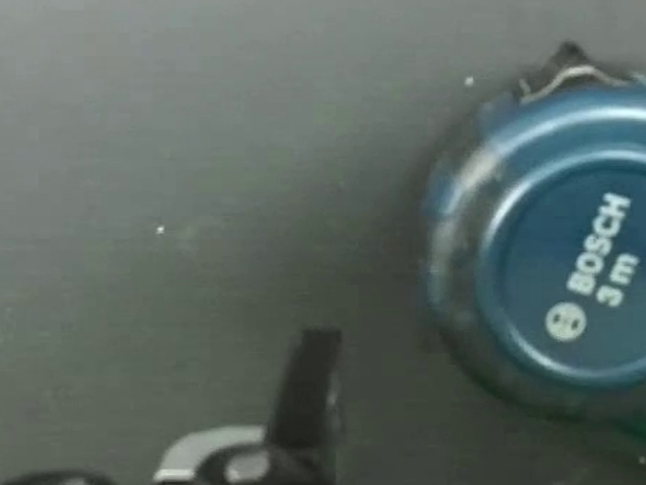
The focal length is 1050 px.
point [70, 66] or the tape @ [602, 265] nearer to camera The tape @ [602, 265].
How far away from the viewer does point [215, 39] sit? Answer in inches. 7.9 in.
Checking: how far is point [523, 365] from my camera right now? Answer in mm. 180 mm.
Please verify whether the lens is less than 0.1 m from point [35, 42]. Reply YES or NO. NO.
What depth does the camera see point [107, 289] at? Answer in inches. 8.7 in.
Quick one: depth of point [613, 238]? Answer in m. 0.171 m.
